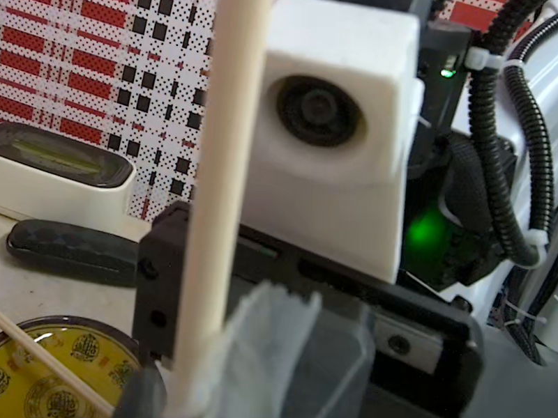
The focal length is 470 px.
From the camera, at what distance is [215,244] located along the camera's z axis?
6.2 cm

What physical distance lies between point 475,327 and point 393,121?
0.270 feet

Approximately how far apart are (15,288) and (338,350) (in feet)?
1.318

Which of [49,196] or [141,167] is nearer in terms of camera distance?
[49,196]

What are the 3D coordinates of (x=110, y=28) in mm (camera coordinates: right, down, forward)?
(-236, -238, 605)

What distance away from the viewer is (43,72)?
0.626 m

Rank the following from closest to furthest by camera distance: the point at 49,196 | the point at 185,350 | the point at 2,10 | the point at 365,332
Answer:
the point at 185,350 → the point at 365,332 → the point at 49,196 → the point at 2,10

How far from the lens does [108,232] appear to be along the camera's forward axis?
531 mm

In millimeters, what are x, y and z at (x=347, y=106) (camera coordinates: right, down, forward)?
(13, -19, 95)

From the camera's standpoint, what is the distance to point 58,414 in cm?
34.1

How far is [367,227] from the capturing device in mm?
131

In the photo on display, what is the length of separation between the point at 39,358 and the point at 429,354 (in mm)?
306

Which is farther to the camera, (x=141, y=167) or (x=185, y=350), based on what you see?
(x=141, y=167)

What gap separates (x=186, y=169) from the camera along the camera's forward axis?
68.1 cm

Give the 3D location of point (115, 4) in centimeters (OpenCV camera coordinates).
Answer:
(-22.6, -26.5, 59.4)

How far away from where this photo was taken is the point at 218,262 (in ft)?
0.210

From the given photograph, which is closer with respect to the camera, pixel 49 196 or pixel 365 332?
pixel 365 332

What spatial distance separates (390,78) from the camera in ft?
0.276

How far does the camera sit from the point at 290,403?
4.44 inches

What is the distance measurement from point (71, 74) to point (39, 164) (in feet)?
0.634

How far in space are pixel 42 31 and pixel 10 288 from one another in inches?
14.60

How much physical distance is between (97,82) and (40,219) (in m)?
0.236

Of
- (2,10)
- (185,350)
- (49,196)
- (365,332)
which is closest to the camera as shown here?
(185,350)
